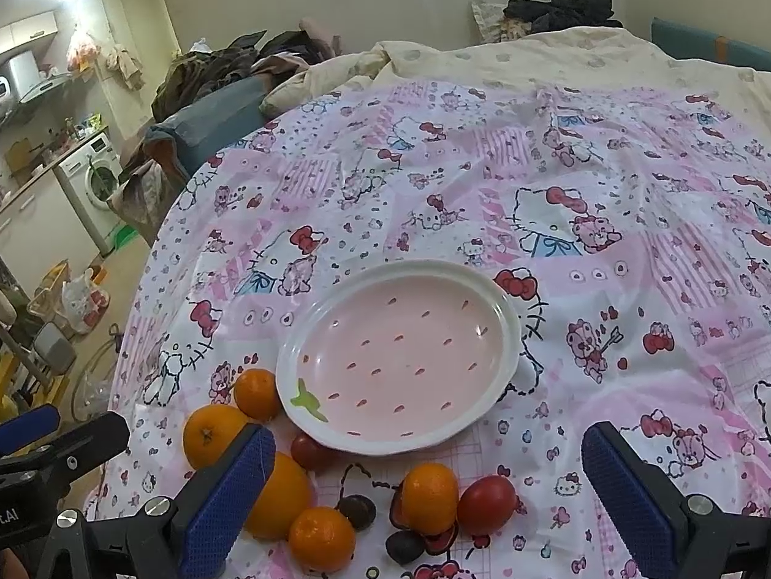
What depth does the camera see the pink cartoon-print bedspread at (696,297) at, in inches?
Maybe 11.0 in.
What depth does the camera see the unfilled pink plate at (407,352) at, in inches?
Maybe 12.7 in.
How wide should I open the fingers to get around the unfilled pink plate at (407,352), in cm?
It measures about 19.6 cm.
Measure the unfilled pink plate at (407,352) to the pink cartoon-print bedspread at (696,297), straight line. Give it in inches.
The distance is about 10.6 in.
